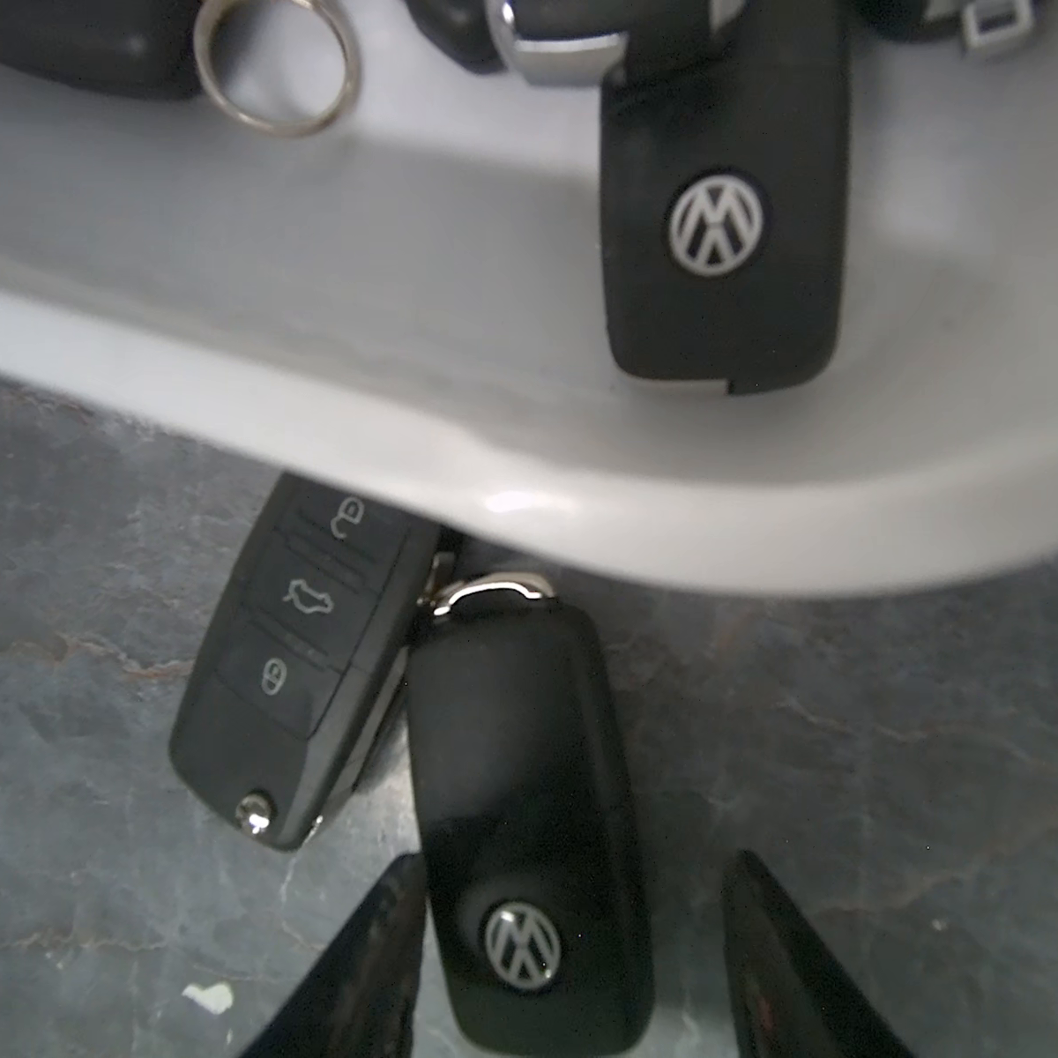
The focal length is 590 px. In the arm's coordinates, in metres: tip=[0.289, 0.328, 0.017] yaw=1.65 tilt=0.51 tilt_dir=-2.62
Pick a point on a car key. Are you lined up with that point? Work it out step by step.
Car key: at (527, 824)
Going straight down, the gripper lands at: (581, 865)
Gap right in the picture: about -0.006 m
Gap up in the picture: about 0.009 m
Picture right, in the arm's axes = (cos(yaw), sin(yaw)) = (cos(1.65), sin(1.65)) = (-0.079, 0.997)
Picture up, in the arm's axes = (-sin(yaw), cos(yaw)) = (-0.997, -0.079)
Move = gap right * picture right + gap up * picture up = -0.006 * (-0.079, 0.997) + 0.009 * (-0.997, -0.079) = (-0.008, -0.007) m
Goal = tip + move = (0.289, 0.328) + (-0.008, -0.007) = (0.281, 0.321) m
Length of the move = sqrt((-0.008)^2 + (-0.007)^2) = 0.011 m
Lined up (within 0.02 m)? 0.011 < 0.02, so yes
